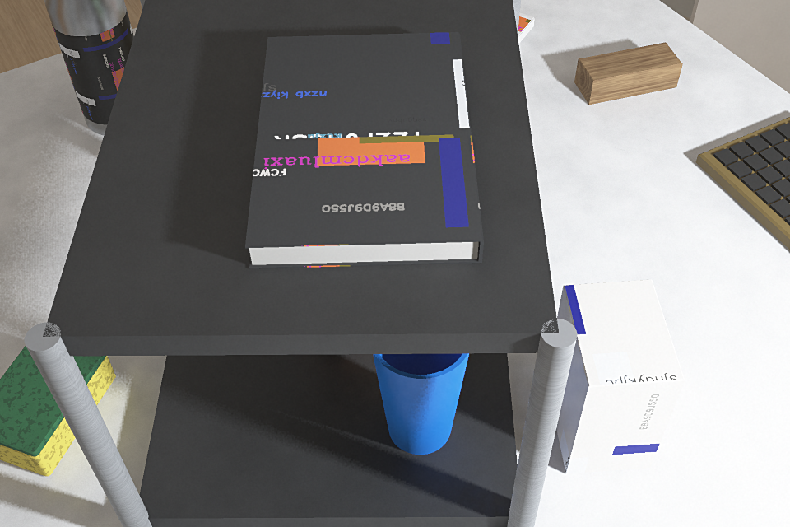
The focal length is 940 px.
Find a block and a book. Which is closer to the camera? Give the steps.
Block: pixel (627, 73), depth ≈ 93.6 cm
Book: pixel (364, 154), depth ≈ 54.6 cm
Comparison: 54.6 < 93.6
Closer to the camera: book
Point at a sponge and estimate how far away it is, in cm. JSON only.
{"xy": [39, 414], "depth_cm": 68.1}
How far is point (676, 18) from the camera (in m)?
1.048
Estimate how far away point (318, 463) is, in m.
0.673
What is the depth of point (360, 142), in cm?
55.3
